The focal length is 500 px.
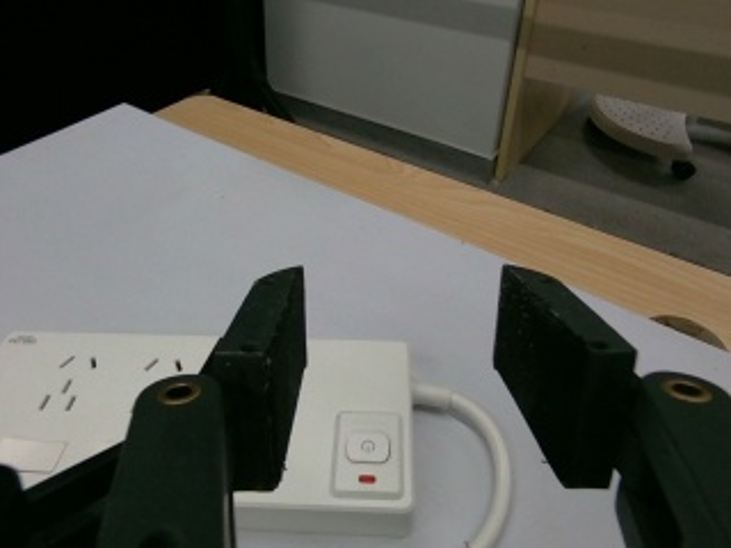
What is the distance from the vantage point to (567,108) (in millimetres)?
1781

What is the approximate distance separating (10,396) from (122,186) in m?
0.22

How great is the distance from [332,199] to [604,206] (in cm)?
122.5

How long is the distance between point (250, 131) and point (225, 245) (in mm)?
213

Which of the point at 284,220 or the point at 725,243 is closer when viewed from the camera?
the point at 284,220

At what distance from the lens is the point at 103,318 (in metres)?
0.30

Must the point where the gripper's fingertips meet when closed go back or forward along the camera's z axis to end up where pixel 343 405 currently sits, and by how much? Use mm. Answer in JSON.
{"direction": "forward", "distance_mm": 114}

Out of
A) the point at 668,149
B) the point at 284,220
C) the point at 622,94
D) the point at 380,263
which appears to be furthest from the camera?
the point at 668,149

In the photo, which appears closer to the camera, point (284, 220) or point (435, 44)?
point (284, 220)

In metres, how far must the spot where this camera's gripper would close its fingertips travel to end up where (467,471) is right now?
0.15

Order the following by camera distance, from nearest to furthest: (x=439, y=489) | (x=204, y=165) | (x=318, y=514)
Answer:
(x=318, y=514)
(x=439, y=489)
(x=204, y=165)

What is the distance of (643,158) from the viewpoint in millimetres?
1581

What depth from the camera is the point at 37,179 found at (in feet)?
1.38

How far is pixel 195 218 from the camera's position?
0.37 m

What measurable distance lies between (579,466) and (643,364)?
22.8cm

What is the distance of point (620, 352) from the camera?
2.70 inches

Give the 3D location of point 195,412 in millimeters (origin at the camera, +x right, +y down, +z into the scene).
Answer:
(-22, 18, 63)

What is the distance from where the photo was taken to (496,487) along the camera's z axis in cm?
21.7

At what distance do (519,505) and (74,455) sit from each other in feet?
0.63

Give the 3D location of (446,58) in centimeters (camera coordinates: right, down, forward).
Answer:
(22.0, -58.9, 135.2)

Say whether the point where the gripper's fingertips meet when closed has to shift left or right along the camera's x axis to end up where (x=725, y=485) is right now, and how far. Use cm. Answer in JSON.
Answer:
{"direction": "right", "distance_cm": 3.0}

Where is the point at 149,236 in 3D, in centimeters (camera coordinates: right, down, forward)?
(-15.7, -2.7, 35.9)

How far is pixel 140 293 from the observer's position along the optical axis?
0.32 meters

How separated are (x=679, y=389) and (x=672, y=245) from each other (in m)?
1.41

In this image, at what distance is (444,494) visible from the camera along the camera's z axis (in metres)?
0.22

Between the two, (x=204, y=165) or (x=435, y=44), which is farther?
(x=435, y=44)

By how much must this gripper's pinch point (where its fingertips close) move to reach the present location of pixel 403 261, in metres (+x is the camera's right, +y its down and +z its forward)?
(0.017, -0.015, 0.221)
